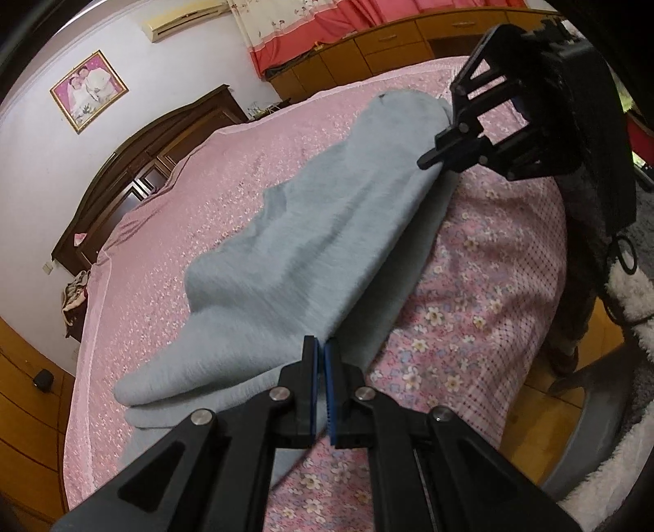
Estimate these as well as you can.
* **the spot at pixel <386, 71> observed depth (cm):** 118.5
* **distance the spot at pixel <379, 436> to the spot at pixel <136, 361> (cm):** 31.6
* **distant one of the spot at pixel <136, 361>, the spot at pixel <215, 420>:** spot at pixel <136, 361>
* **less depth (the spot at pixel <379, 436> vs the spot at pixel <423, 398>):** spot at pixel <379, 436>
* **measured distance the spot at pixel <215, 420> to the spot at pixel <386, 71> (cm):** 185.6
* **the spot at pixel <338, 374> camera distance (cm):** 9.2
